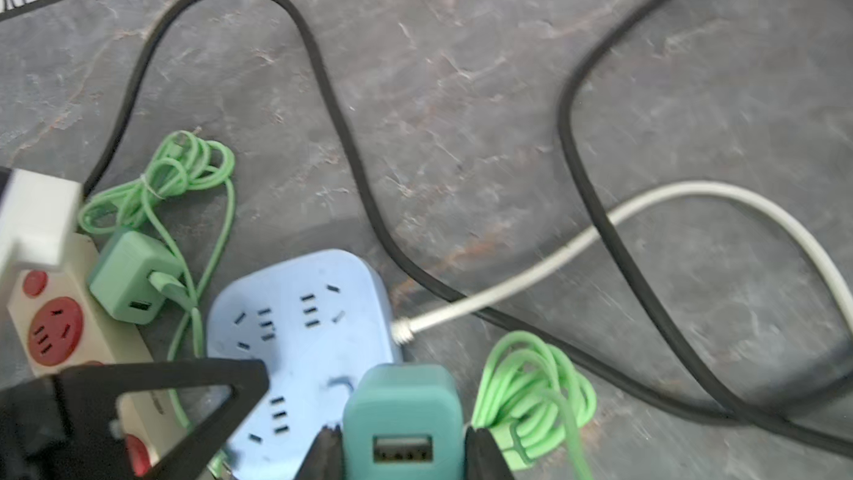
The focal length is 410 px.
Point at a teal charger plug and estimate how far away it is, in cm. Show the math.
Pixel: (402, 412)
Edges: (346, 474), (463, 474)
Size in the image = 463 - 346 = 117 px
Physical size ~ 2.3 cm
Distance from the camera = focal length * physical size / size in the image = 410 * 2.3 / 117 = 8.1 cm
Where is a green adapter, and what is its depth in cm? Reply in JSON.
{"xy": [133, 254], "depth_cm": 24.0}
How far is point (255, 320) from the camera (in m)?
0.218
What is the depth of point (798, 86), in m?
0.222
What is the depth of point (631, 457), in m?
0.195
